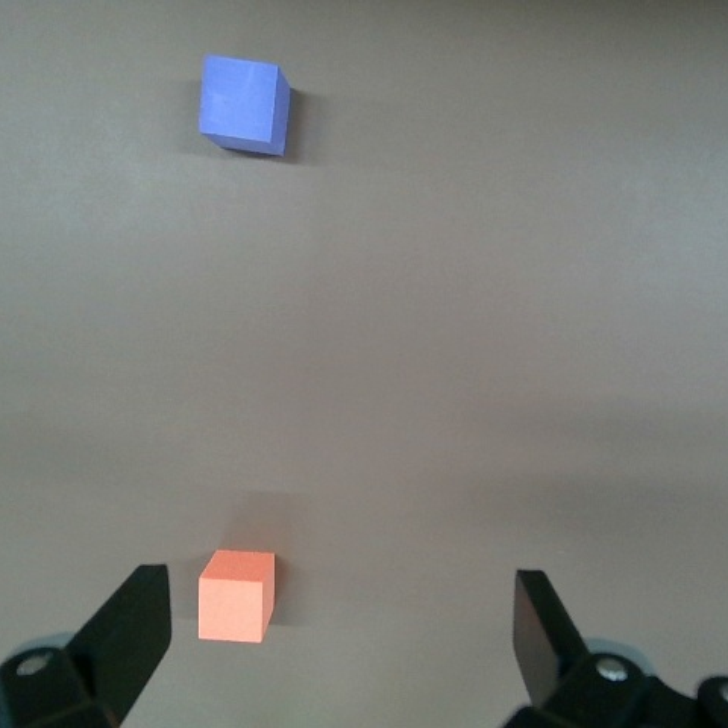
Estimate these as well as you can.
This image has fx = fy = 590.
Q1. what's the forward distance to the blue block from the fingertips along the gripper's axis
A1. roughly 0.338 metres

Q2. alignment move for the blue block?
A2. left by 0.099 metres; up by 0.242 metres

